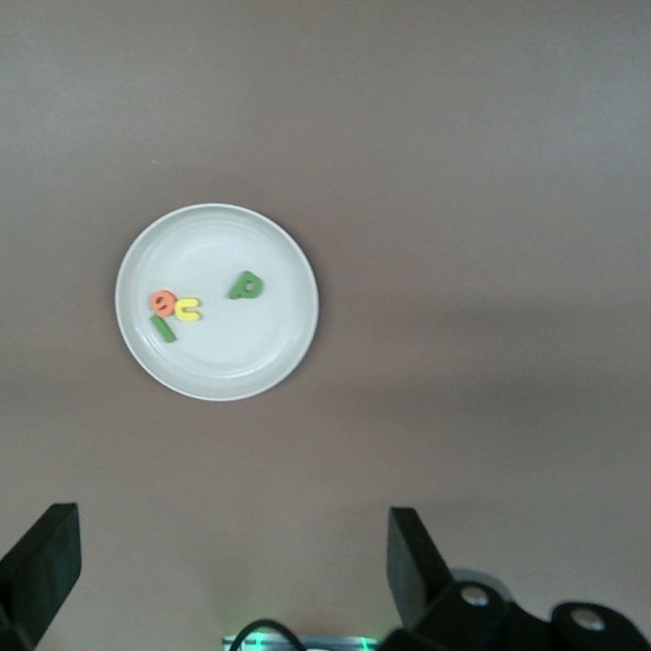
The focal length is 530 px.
Project the fingertip-to-beige plate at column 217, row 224 vector onto the approach axis: how long is it, in m?

0.365

For alignment with the beige plate, how should the TCP move across and up or down in its own frame, in m?

0.040 to the left / 0.119 up

